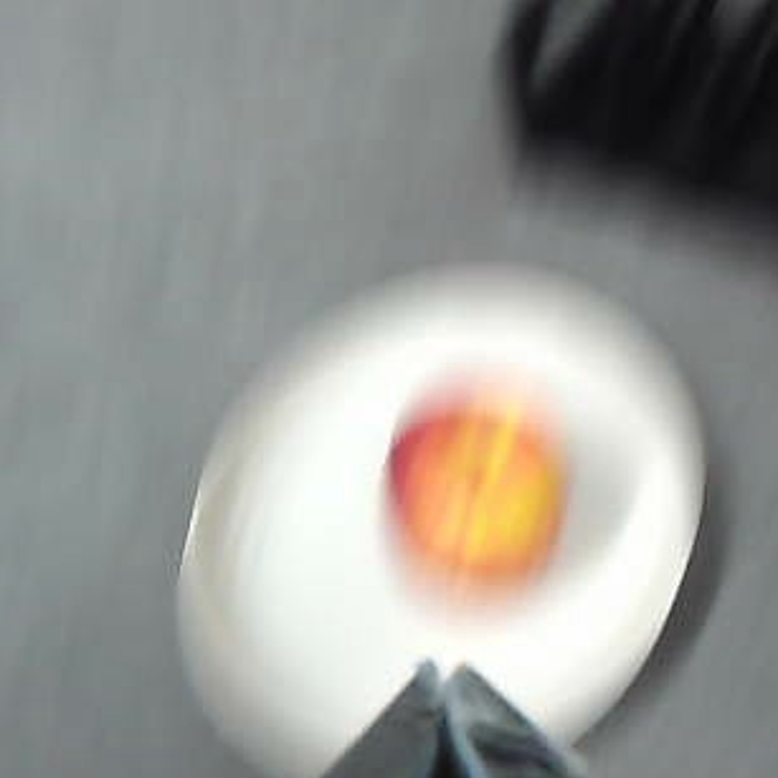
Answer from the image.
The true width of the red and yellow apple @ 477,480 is 2.4 in.
